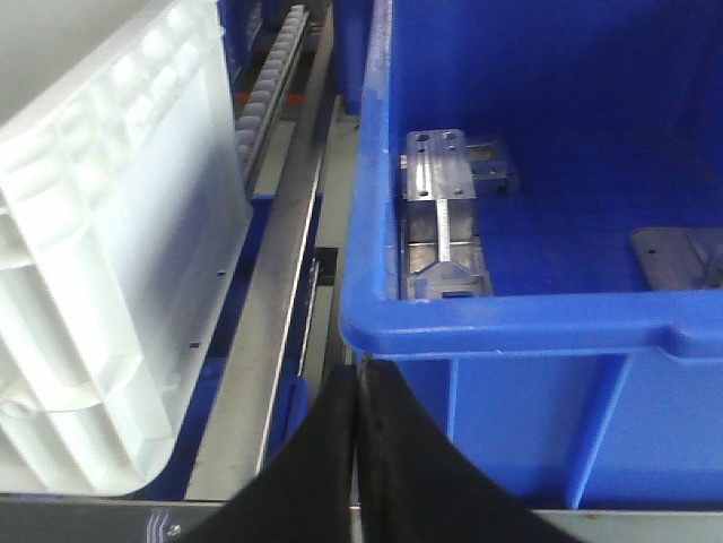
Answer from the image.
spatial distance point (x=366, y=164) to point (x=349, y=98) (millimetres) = 419
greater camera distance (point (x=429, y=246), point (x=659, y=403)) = point (x=429, y=246)
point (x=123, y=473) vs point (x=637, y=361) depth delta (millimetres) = 93
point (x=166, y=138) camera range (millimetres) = 355
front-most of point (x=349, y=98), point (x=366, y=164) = point (x=366, y=164)
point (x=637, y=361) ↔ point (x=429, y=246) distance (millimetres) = 283
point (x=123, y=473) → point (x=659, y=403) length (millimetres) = 276
